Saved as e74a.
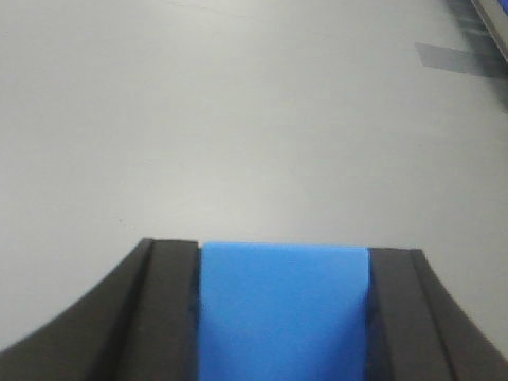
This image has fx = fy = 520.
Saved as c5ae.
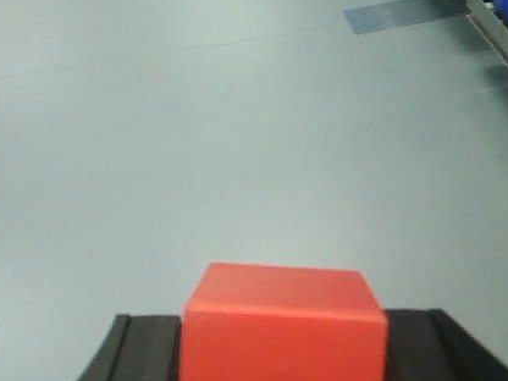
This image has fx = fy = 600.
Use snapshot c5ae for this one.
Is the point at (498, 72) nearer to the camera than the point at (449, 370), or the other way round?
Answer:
The nearer one is the point at (449, 370).
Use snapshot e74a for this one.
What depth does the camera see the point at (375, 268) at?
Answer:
About 0.11 m from the camera.
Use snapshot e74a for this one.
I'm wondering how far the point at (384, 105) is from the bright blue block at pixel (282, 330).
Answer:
I get 1.70 m.
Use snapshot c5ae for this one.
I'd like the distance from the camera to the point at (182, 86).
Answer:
Looks like 1.76 m.
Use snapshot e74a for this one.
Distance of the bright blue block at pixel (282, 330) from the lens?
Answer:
I'd say 0.11 m.
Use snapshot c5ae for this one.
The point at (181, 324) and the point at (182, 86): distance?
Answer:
Looks like 1.69 m.
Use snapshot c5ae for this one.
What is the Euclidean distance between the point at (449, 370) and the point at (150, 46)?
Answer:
About 1.89 m.
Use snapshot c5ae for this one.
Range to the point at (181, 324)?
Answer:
It's about 0.11 m away.
